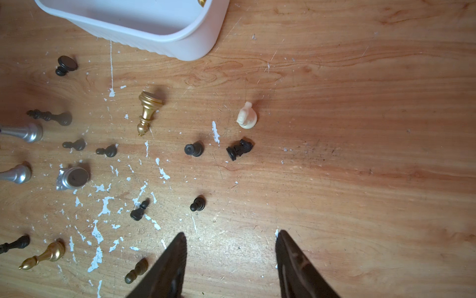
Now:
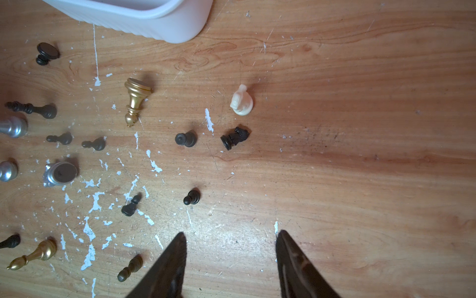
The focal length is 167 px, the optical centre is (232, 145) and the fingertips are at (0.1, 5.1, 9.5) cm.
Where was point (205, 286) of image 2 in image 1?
[208, 291]
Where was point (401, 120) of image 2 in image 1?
[393, 138]
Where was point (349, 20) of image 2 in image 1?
[346, 46]
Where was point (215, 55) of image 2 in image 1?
[222, 72]
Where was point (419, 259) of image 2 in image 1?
[411, 268]
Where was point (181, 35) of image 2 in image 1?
[192, 54]
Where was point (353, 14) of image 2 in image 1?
[349, 40]
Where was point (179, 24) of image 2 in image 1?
[192, 46]
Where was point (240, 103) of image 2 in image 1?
[246, 118]
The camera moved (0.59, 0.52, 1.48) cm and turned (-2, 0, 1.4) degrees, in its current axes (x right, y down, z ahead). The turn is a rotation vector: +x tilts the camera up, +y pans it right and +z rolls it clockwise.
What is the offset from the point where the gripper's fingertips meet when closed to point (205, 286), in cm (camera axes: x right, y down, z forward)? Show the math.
Same point in image 1: (208, 291)
Lens distortion: small
Without the rotation = (208, 291) rotated by (2, 0, -1.4) degrees = (212, 282)
Parallax in x = 212 − 205 = 7 px, too small to triangulate
Depth by eye ≈ 20.4 cm
Right of the camera ≈ -3.3 cm
Down from the camera ≈ 16.1 cm
Offset = (right, down, depth) − fingertips = (-3.3, 16.1, 20.4) − (0.1, 5.1, 9.5) = (-3.4, 11.0, 10.9) cm
Would closing now pinch that exact spot? no
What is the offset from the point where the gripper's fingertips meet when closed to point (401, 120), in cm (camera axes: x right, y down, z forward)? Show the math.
Same point in image 1: (393, 138)
Lens distortion: small
Without the rotation = (393, 138) rotated by (2, 0, -1.4) degrees = (393, 128)
Parallax in x = 393 − 401 = -8 px, too small to triangulate
Depth by eye ≈ 17.1 cm
Right of the camera ≈ 17.3 cm
Down from the camera ≈ -2.4 cm
Offset = (right, down, depth) − fingertips = (17.3, -2.4, 17.1) − (0.1, 5.1, 9.5) = (17.2, -7.5, 7.6) cm
Would closing now pinch that exact spot? no
